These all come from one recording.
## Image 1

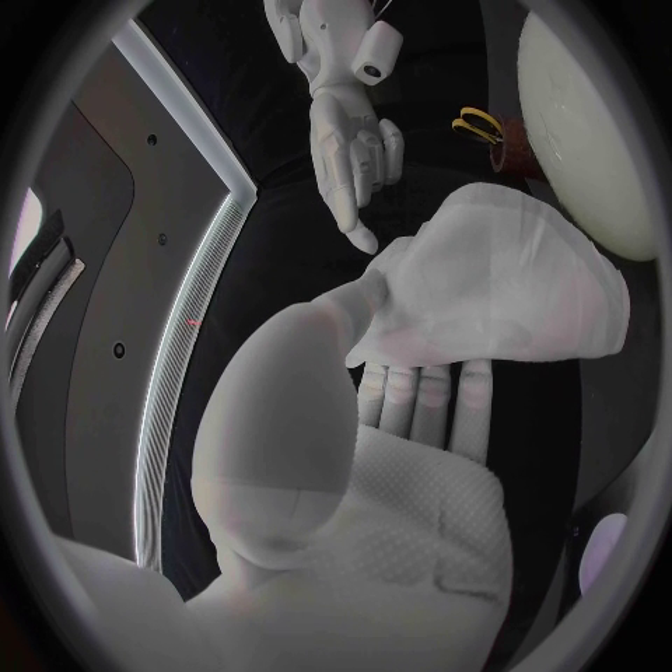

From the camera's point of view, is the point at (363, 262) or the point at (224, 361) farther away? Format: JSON {"estimate": "point at (224, 361)"}
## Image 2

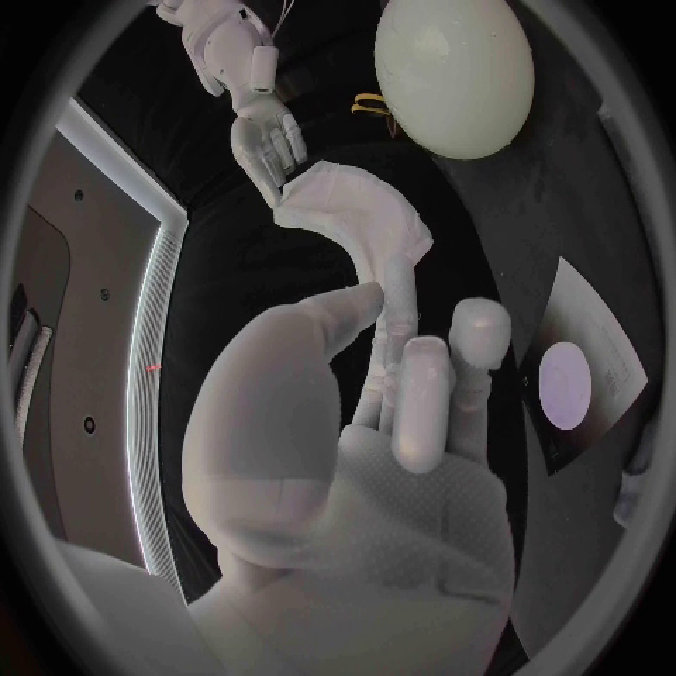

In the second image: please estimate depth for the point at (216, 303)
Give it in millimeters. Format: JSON {"estimate_mm": 825}
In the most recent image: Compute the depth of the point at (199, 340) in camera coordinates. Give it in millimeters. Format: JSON {"estimate_mm": 832}
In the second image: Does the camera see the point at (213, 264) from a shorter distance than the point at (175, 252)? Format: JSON {"estimate": true}
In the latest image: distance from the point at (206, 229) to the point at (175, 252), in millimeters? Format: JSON {"estimate_mm": 342}
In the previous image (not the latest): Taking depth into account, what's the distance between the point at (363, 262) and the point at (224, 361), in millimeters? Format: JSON {"estimate_mm": 782}
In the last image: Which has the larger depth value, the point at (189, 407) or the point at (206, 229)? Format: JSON {"estimate": "point at (206, 229)"}
